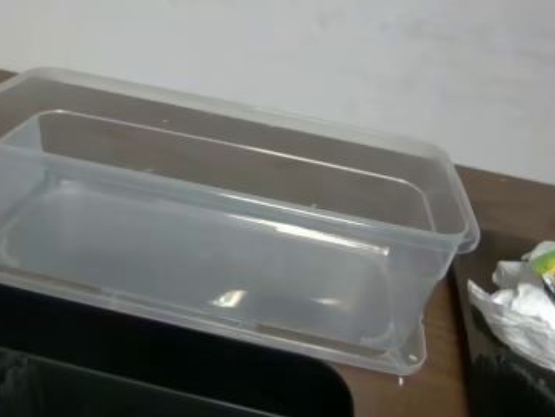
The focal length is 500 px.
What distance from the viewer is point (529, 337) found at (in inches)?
13.29

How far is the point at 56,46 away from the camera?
61.4cm

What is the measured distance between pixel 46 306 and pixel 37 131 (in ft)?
0.556

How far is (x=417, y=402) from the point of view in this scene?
0.998ft

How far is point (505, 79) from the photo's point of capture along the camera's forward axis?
1.857 ft

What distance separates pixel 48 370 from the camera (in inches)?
10.69

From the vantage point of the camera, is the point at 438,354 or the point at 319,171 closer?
the point at 438,354

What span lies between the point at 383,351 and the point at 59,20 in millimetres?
538

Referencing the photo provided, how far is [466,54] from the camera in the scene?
0.557 m

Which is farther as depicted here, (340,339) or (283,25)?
(283,25)

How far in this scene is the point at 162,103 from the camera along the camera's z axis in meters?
0.381

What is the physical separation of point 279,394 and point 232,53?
1.408ft

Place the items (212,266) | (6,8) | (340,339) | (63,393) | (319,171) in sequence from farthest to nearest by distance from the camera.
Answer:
(6,8) > (319,171) > (340,339) > (212,266) > (63,393)

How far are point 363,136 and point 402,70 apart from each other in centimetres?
23.1

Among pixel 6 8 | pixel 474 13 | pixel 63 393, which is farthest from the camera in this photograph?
pixel 6 8

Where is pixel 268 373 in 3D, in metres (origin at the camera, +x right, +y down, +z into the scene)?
(-0.005, 0.088, 0.269)

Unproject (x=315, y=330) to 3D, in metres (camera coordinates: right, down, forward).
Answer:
(0.024, 0.078, 0.326)

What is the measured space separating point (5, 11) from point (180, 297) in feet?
1.621

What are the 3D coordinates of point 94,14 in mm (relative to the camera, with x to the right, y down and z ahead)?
(-221, -234, 586)

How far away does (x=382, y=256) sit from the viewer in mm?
283

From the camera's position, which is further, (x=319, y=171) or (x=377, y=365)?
(x=319, y=171)

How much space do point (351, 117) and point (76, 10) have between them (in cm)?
35.8

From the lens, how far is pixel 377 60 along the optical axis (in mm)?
573
